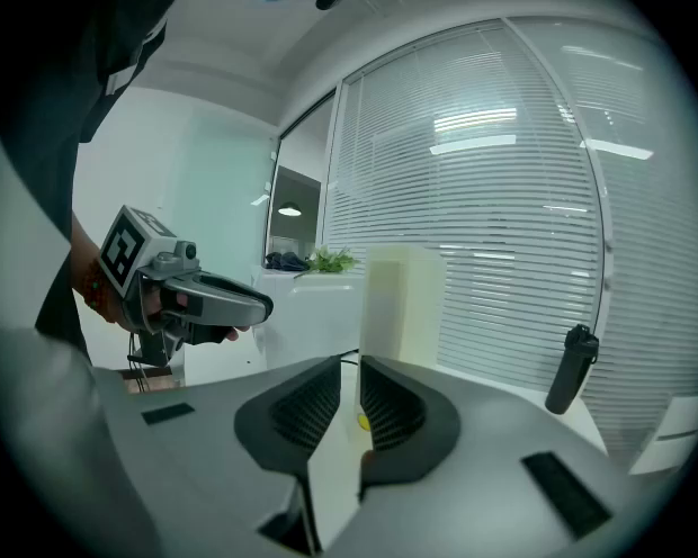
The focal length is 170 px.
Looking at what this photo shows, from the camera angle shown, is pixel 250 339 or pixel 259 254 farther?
pixel 259 254

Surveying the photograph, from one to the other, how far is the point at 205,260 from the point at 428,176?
1649 mm

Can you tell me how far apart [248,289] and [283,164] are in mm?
2121

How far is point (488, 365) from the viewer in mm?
386

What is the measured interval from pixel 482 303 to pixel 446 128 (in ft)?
2.065

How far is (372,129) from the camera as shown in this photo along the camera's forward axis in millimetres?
672

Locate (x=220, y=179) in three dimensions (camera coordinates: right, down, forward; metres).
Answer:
(-1.114, -0.853, 1.128)

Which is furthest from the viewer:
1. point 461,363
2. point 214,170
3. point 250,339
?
point 214,170

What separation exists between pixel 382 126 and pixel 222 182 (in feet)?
4.464

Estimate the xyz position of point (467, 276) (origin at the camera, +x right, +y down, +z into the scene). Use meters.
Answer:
(0.355, -0.008, 0.445)

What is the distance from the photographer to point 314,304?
1.401ft

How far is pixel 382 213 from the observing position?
0.655 metres

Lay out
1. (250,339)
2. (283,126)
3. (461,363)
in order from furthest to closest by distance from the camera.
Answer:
(283,126) → (250,339) → (461,363)

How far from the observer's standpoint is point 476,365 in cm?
40.9

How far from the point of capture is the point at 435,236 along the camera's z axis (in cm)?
51.5

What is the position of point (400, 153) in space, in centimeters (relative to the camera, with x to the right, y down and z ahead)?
(21.0, -51.9, 58.7)

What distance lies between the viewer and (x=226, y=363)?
0.389 m

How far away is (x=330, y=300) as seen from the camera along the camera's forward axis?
0.453m

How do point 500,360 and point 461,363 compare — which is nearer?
point 500,360

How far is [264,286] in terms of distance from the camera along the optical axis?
0.353 m

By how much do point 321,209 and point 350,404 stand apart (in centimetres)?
86.2

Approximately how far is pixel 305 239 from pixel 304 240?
0.072ft

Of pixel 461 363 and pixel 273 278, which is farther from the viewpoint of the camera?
pixel 461 363
